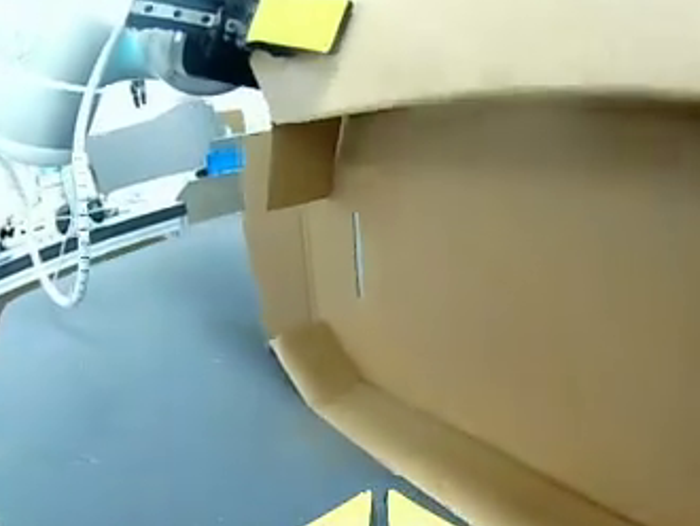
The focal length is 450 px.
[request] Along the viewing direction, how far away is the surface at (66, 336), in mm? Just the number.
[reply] 345
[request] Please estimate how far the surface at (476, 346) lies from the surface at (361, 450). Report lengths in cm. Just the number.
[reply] 6.7
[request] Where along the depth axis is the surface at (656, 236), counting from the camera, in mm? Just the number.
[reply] 100
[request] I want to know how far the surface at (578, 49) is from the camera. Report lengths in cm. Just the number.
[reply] 7.3
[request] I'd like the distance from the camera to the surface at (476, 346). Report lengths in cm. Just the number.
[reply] 16.7
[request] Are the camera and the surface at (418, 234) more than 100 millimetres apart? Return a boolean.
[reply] True
